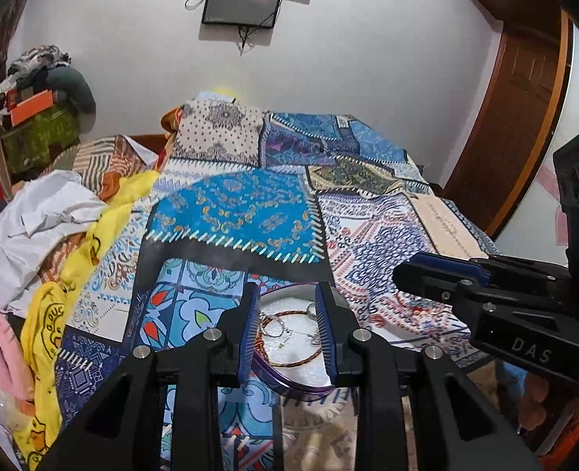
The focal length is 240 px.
* **the spot at pixel 327,306 depth:** 9.8 cm
* **the spot at pixel 381,89 camera distance:** 133.7 cm
* **farther from viewpoint the spot at pixel 448,217 vs the spot at pixel 395,295:** the spot at pixel 448,217
* **depth order the spot at pixel 298,86 vs the spot at pixel 322,177 - farther:** the spot at pixel 298,86
* **point-to-point distance the spot at pixel 246,356–the spot at pixel 322,177:** 44.0 cm
* **estimated depth of the spot at pixel 246,356:** 7.9 cm
